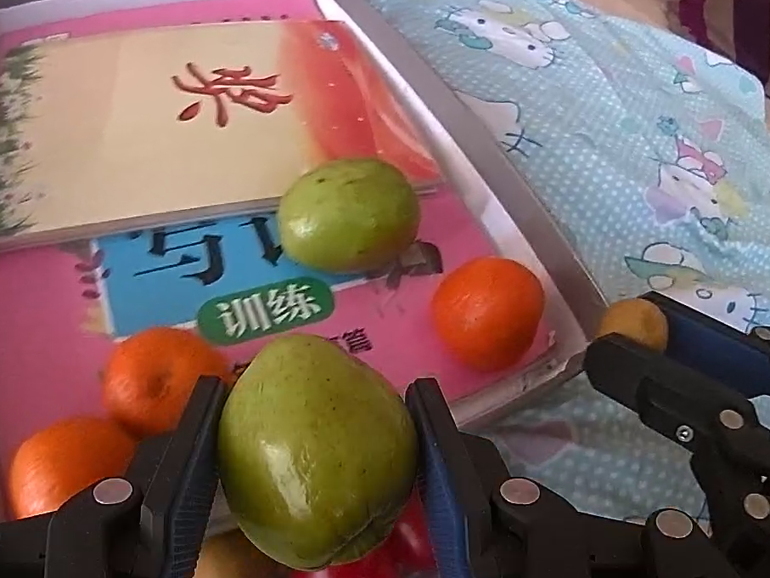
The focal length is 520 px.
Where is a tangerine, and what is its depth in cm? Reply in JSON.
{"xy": [486, 305], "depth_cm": 16.7}
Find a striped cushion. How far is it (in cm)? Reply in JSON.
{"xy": [731, 2], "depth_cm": 53.7}
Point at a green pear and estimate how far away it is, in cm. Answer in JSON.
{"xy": [316, 432], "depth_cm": 9.1}
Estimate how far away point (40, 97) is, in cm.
21.8
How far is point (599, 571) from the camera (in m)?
0.063
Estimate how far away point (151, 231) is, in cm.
19.8
